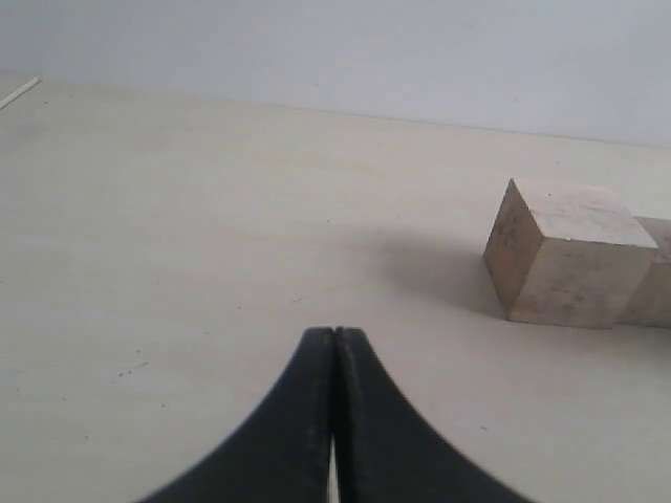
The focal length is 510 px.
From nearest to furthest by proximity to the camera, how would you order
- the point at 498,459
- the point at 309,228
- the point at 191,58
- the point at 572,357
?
the point at 498,459 → the point at 572,357 → the point at 309,228 → the point at 191,58

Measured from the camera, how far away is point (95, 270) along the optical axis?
1.269 feet

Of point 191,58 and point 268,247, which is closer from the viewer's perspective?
point 268,247

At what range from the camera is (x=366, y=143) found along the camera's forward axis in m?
0.61

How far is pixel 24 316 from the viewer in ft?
1.13

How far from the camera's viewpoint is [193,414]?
0.30 metres

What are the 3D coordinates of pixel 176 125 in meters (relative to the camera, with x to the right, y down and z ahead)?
(-0.181, -0.119, 0.598)

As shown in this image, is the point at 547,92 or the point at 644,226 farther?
the point at 547,92

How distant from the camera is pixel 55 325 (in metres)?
0.34

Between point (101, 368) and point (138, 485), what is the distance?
84 mm

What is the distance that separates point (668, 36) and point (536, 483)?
559mm

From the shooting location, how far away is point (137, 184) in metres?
0.49

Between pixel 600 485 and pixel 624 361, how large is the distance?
0.11m

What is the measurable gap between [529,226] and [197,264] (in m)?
0.24

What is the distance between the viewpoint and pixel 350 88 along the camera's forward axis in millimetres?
655

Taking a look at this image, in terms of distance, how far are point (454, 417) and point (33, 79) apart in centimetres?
65.8

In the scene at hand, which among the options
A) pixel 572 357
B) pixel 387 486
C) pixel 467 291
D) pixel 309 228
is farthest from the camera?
pixel 309 228

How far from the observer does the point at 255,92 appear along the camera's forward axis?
66.5 cm

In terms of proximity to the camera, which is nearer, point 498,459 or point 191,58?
point 498,459

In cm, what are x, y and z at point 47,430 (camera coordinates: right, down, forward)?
(-15.5, 10.9, 28.2)

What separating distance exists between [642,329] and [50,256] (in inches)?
17.53

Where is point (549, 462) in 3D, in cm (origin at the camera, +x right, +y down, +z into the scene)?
(11.8, 12.8, 28.6)

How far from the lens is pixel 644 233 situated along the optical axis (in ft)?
1.13
